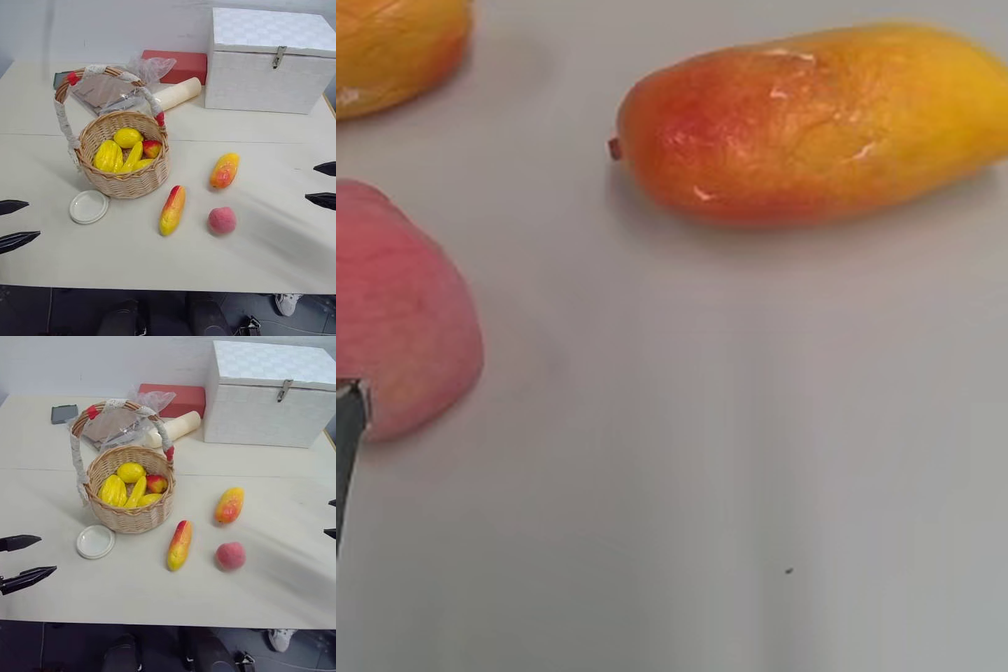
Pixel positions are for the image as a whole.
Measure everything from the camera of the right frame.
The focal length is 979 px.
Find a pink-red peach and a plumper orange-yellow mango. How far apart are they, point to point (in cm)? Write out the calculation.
Pink-red peach: pixel (366, 305), depth ≈ 23.6 cm
Plumper orange-yellow mango: pixel (824, 119), depth ≈ 25.3 cm
Offset in the image plane ≈ 12.4 cm
Depth offset = 25.3 - 23.6 = 1.7 cm
Total distance = √(offset in the image plane² + depth offset²) = √(12.4² + 1.7²) = 12.5 cm
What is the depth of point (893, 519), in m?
0.238
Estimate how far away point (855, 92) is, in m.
0.255
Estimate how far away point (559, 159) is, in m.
0.315
